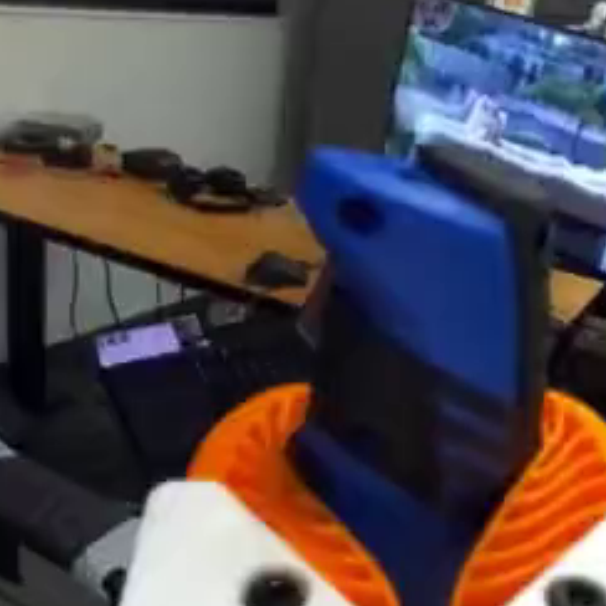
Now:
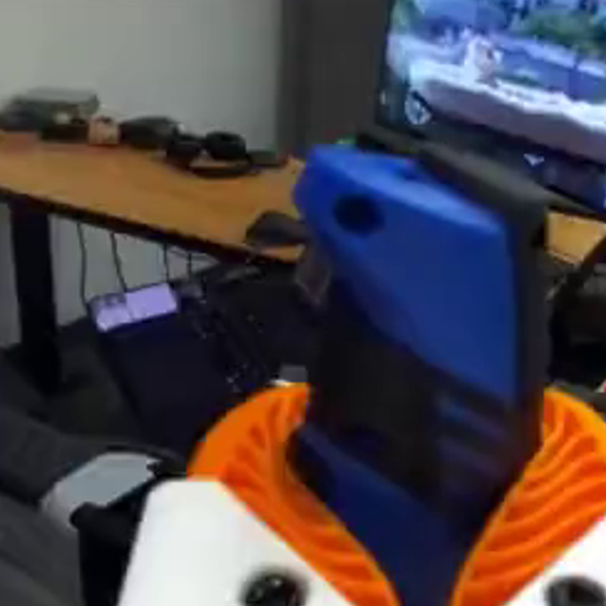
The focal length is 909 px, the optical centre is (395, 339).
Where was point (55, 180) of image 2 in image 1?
[55, 205]
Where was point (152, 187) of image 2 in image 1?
[152, 219]
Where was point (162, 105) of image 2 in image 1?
[163, 138]
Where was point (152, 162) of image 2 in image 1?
[154, 194]
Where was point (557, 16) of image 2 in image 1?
[563, 83]
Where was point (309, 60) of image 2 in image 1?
[311, 99]
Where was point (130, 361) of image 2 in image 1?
[130, 399]
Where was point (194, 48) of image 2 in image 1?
[199, 81]
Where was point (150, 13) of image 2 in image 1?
[158, 45]
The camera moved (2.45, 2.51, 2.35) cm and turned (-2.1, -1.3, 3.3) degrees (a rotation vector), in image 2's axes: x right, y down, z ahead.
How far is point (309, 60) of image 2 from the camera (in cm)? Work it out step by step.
Match in image 1: (311, 99)
Lens distortion: small
Corrected for the turn = (311, 99) rotated by (2.1, 1.3, -3.3) degrees = (316, 68)
Parallax in y = 68 - 60 = 8 px, too small to triangulate
Estimated depth: about 335.1 cm
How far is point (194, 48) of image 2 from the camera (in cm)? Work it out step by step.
Match in image 1: (199, 81)
Lens distortion: small
Corrected for the turn = (199, 81) rotated by (2.1, 1.3, -3.3) degrees = (203, 57)
Parallax in x = 203 - 194 = 9 px, too small to triangulate
Estimated depth: about 306.7 cm
